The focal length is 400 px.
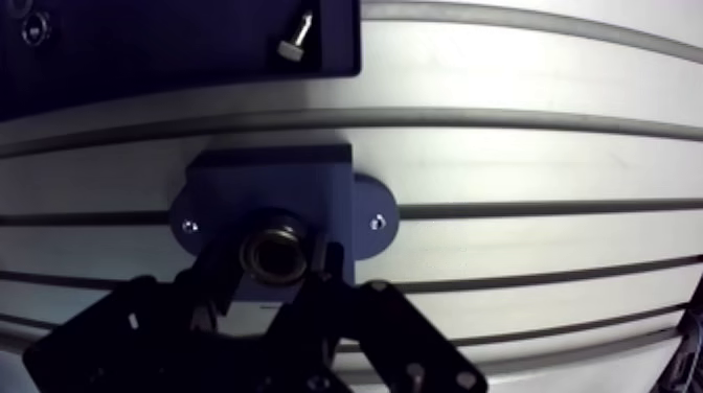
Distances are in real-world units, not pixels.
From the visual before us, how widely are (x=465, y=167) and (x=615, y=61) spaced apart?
10.3 centimetres

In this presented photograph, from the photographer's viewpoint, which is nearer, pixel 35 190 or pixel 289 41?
pixel 289 41

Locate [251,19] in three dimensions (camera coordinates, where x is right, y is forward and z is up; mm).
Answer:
(-41, 155, 80)

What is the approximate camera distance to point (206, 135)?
18.6 centimetres

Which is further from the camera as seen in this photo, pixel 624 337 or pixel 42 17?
pixel 624 337

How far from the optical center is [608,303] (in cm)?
24.0

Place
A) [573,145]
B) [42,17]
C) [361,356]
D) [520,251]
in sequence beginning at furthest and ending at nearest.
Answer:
[361,356] > [520,251] > [573,145] > [42,17]

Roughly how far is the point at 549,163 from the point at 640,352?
20.8 cm

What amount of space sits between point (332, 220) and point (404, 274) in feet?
0.219

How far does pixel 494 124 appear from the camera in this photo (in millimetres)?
187

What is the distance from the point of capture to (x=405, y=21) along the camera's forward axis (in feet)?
0.532

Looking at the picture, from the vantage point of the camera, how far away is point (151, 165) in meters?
0.192

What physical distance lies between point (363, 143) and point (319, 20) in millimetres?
66

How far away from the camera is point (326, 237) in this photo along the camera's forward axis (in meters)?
0.183

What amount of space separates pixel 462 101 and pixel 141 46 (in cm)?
15.3

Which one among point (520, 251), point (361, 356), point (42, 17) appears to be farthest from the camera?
point (361, 356)

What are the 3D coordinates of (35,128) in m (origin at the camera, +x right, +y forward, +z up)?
(-0.183, 0.179, 0.047)

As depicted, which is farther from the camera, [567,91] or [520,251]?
[520,251]

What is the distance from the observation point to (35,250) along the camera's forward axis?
219mm

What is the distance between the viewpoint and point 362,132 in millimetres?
186

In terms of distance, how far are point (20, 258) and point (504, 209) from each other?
331 millimetres

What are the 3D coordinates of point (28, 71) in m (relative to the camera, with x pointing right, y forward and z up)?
(-0.174, 0.158, 0.074)

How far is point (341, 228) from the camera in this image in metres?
0.181
